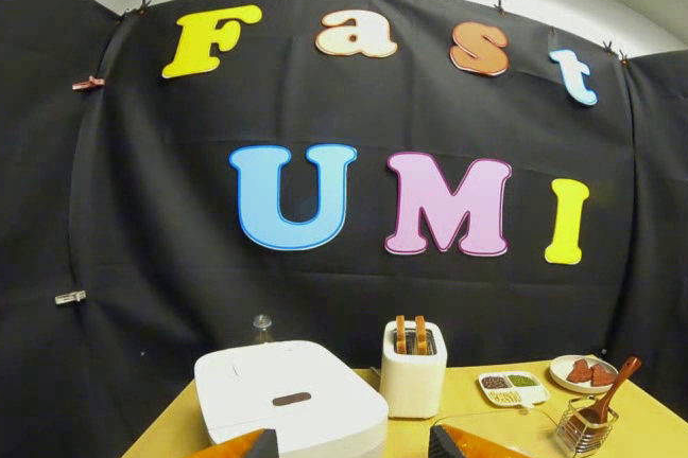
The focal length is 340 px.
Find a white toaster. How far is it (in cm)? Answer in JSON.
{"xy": [414, 371], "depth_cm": 58.9}
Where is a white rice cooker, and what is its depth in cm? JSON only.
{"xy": [292, 422], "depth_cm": 35.6}
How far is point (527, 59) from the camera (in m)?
0.706
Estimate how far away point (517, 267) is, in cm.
85.0
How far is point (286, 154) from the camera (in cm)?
80.8
